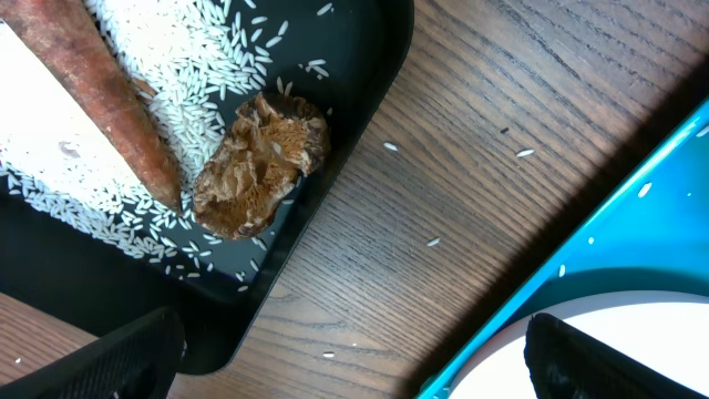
Question: Can you see if the black tray at (70, 275) is left of the fingertips? Answer yes or no.
Answer: Yes

Question: Is the sausage at (52, 26) inside 7 centimetres of the manipulator's finger tips? Answer yes or no.
Answer: No

Question: How far must the jaws travel forward to reach the level of the black tray at (70, 275)? A rough figure will do.
Answer: 7 centimetres

